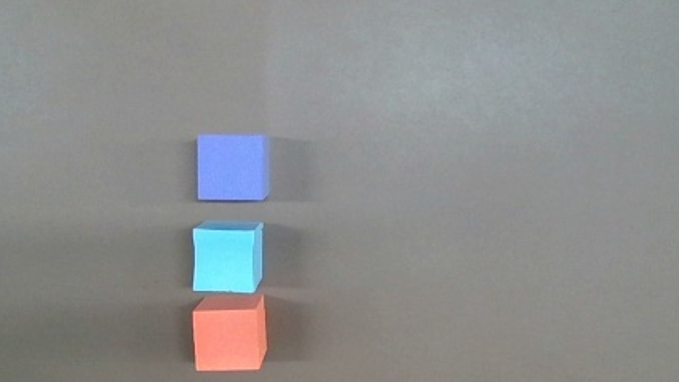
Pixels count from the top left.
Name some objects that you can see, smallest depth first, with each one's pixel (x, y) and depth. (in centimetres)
1. dark blue cube: [230, 167], 56.9 cm
2. light blue cube: [227, 253], 58.0 cm
3. orange cube: [229, 330], 59.2 cm

